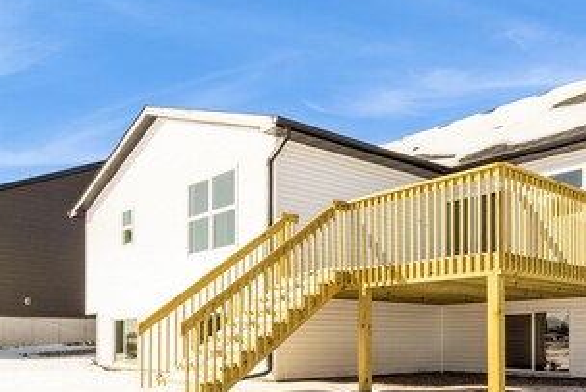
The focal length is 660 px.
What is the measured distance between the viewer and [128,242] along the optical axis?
18.0 m

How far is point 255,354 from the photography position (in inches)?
381

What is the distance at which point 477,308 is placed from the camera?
15.5m

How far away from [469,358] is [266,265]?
24.0 feet

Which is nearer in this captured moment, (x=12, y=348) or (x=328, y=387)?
(x=328, y=387)

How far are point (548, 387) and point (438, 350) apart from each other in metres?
3.60

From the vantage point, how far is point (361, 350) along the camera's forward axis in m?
11.2

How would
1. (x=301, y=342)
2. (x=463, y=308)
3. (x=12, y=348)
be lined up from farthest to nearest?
(x=12, y=348), (x=463, y=308), (x=301, y=342)

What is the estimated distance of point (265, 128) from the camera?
13104 millimetres

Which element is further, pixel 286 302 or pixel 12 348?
pixel 12 348

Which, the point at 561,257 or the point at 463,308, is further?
the point at 463,308

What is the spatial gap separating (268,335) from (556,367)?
303 inches

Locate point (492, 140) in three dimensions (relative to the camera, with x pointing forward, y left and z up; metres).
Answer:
(17.85, -5.38, 1.47)

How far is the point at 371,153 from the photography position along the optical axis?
14.4 metres

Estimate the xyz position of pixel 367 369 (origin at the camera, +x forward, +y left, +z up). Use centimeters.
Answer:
(1100, -128, -298)

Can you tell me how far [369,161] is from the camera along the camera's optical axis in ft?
48.1

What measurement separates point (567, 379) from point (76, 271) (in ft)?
69.3

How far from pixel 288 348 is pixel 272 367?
1.65 feet

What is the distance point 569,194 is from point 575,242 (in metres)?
0.80

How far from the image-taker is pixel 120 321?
58.7 ft

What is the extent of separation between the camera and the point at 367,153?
1441 cm

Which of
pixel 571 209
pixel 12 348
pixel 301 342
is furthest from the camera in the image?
pixel 12 348

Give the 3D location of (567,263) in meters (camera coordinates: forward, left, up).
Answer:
(10.40, -4.41, -1.09)
